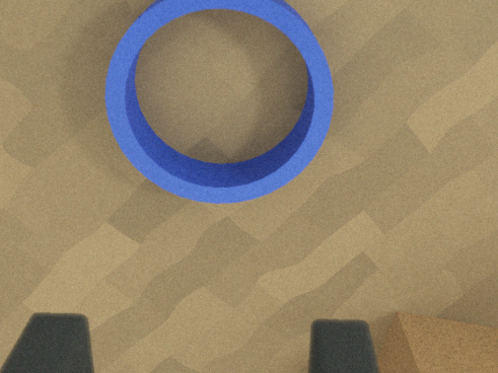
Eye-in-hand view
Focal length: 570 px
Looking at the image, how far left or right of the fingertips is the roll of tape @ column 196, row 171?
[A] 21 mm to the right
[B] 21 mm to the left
[B] 21 mm to the left
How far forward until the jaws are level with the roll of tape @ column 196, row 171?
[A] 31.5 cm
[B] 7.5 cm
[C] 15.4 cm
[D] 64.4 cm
[C] 15.4 cm
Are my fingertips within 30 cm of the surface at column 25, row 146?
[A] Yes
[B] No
[A] Yes
